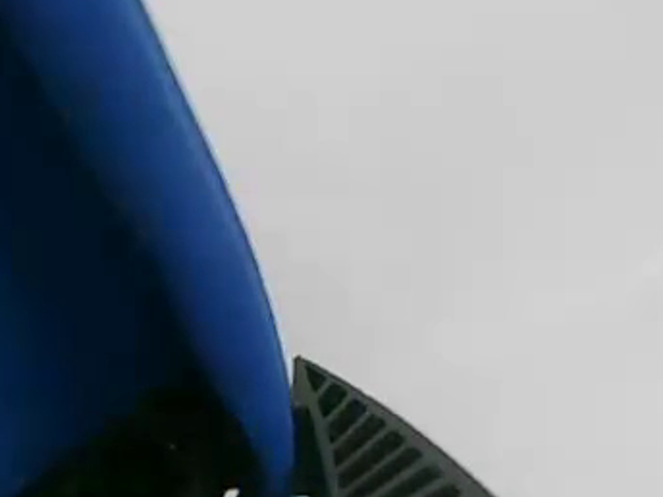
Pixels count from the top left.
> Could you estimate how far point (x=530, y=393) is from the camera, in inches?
15.2 inches
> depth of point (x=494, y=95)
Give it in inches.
13.3 inches
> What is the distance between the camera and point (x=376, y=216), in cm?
34.7 centimetres
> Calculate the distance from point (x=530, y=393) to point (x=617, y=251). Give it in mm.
73 millimetres
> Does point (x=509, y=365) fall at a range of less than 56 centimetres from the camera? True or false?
true
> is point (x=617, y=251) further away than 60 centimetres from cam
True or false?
false
